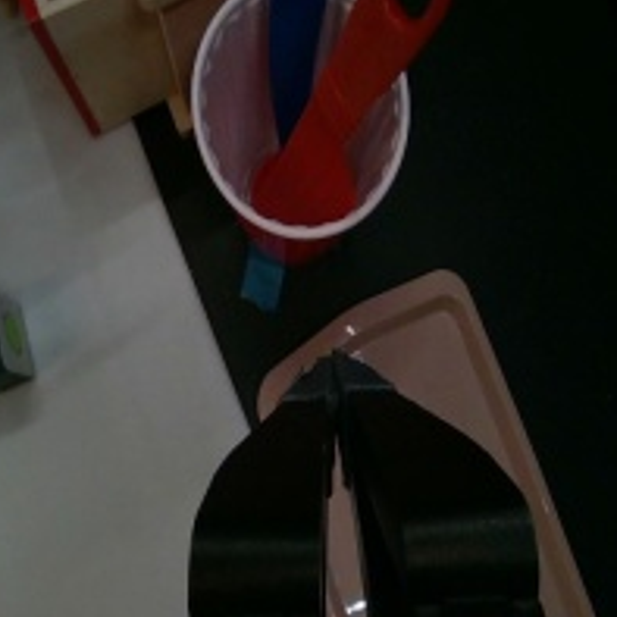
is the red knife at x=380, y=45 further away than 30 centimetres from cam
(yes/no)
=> no
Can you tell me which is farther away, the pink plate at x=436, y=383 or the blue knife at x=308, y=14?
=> the pink plate
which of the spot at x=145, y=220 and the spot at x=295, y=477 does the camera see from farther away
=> the spot at x=145, y=220
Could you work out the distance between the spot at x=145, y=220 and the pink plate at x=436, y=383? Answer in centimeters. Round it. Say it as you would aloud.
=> twenty-one centimetres
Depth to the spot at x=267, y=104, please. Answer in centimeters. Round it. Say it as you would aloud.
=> twenty-nine centimetres
